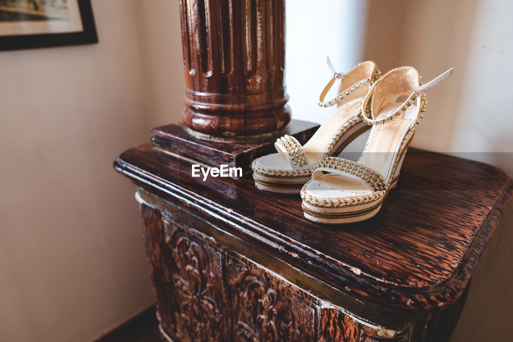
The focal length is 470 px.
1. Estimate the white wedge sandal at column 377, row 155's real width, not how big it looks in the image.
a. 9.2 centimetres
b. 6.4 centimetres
a. 9.2 centimetres
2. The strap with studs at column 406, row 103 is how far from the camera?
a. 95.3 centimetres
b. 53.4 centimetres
b. 53.4 centimetres
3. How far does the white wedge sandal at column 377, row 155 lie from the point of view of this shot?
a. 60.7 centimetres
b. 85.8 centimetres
a. 60.7 centimetres
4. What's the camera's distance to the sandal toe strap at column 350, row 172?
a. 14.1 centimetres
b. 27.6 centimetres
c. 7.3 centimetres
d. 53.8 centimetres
d. 53.8 centimetres
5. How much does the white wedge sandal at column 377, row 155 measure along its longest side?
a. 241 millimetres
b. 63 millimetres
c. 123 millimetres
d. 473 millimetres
a. 241 millimetres
